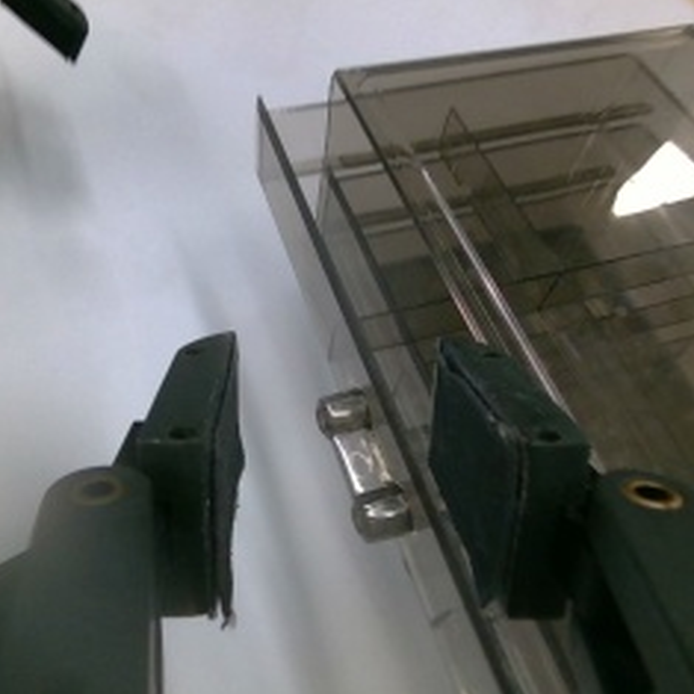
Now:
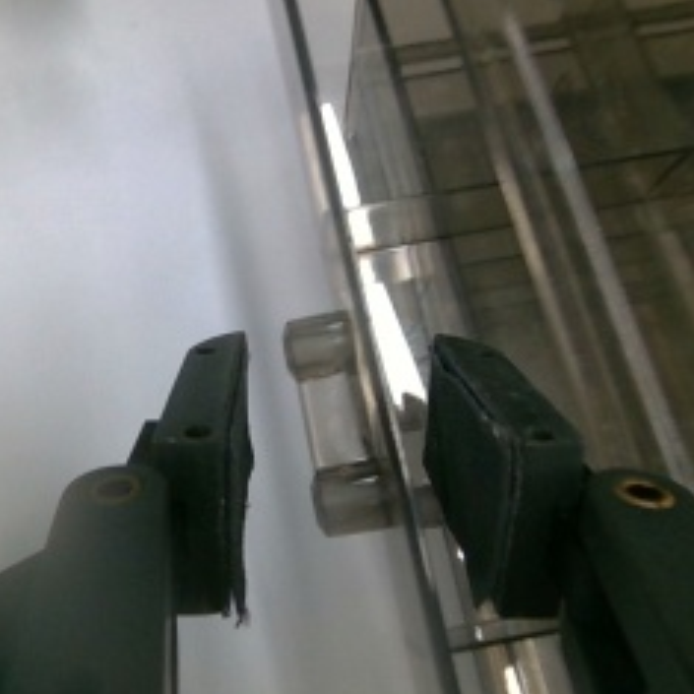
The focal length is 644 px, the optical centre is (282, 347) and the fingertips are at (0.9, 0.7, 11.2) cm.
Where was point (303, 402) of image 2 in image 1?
[337, 450]
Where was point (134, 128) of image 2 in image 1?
[138, 284]
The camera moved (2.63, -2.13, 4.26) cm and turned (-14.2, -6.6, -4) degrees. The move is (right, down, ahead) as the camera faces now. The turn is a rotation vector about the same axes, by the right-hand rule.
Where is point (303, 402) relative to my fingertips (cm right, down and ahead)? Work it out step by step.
Match in image 1: (337, 450)
Lens distortion: small
Corrected for the turn = (337, 450) rotated by (14.2, 6.6, 4) degrees = (410, 296)
Disparity in x = 410 - 303 = 107 px
Pixels from centre = 410 - 282 = 128 px
Depth = (focal length * move right - pixels from centre * move ahead) / disparity = (644 * 2.63 - 128 * 4.26) / 107 = (1693.72 - 545.28) / 107 = 1148.44 / 107 = 10.7 cm
Right of the camera = (x - centre x) * depth / focal length = (303 - 282) * 10.7 / 644 = 0.3 cm
Down from the camera = (y - centre y) * depth / focal length = (402 - 347) * 10.7 / 644 = 0.9 cm
Offset = (right, down, depth) - fingertips = (0.3, 0.9, 10.7) - (0.9, 0.7, 11.2) = (-0.6, 0.2, -0.5) cm
Between the fingers? yes
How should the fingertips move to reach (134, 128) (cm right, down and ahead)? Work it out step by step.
Match in image 1: (138, 284)
Lens distortion: small
Corrected for the turn = (138, 284) rotated by (14.2, 6.6, 4) degrees = (219, 110)
Disparity in x = 219 - 134 = 85 px
Pixels from centre = 219 - 282 = -63 px
Depth = (focal length * move right - pixels from centre * move ahead) / disparity = (644 * 2.63 - (-63) * 4.26) / 85 = (1693.72 - (-268.38)) / 85 = 1962.1 / 85 = 23.1 cm
Right of the camera = (x - centre x) * depth / focal length = (134 - 282) * 23.1 / 644 = -5.3 cm
Down from the camera = (y - centre y) * depth / focal length = (128 - 347) * 23.1 / 644 = -7.9 cm
Offset = (right, down, depth) - fingertips = (-5.3, -7.9, 23.1) - (0.9, 0.7, 11.2) = (-6.2, -8.6, 11.9) cm
Between the fingers? no
